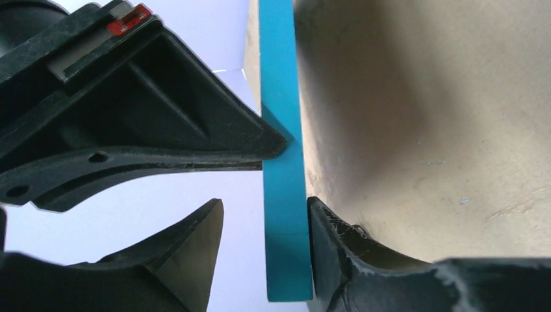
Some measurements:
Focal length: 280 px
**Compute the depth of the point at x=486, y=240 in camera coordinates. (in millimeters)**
239 millimeters

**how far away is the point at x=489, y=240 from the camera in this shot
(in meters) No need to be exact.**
0.24 meters

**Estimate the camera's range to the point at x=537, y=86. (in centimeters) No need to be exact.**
19 centimeters

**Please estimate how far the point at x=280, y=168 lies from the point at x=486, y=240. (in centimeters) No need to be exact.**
22 centimeters

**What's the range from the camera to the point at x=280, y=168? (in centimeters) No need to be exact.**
13 centimeters

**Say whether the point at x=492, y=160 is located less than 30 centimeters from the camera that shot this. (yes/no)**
yes

